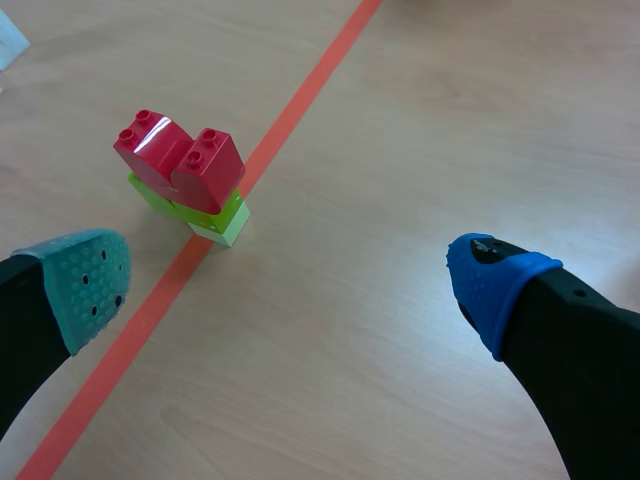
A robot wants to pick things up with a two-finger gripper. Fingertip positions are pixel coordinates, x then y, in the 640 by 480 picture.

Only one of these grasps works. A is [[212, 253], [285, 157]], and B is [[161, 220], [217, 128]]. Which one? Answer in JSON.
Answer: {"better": "B", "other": "misses"}

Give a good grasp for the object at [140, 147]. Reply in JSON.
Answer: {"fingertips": [[144, 215], [199, 122]]}

